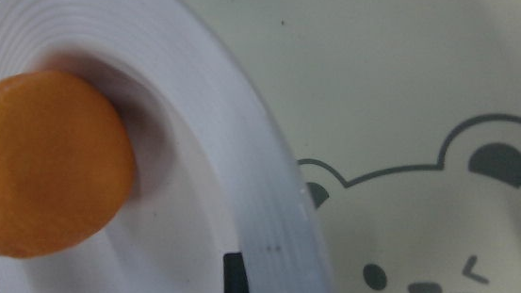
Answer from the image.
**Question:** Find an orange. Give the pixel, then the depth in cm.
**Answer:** 31,160, 16 centimetres

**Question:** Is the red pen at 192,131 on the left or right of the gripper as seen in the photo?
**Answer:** No red pen in view, so I can't say.

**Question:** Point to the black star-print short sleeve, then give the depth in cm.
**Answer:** I can't find the black star-print short sleeve in this picture.

